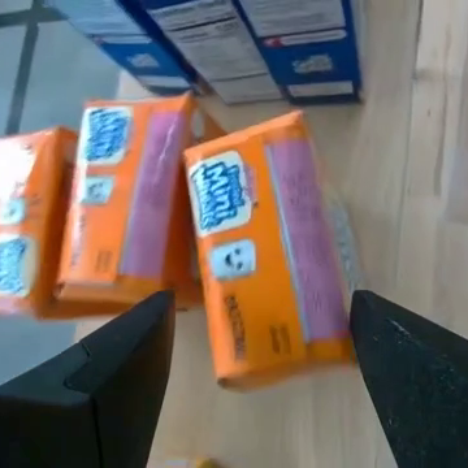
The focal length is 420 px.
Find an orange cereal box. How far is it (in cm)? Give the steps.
Pixel: (7, 277)
Edges: (1, 314), (27, 134)
Size in the image = sqrt((27 - 1)**2 + (314 - 134)**2) = 182 px
Real size ~ 6.8 cm
Distance = focal length * real size / size in the image = 420 * 6.8 / 182 = 15.7 cm
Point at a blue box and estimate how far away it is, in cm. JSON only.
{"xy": [107, 20], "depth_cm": 19.7}
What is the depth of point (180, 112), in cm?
13.8
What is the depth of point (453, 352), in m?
0.071
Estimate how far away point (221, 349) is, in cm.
11.5
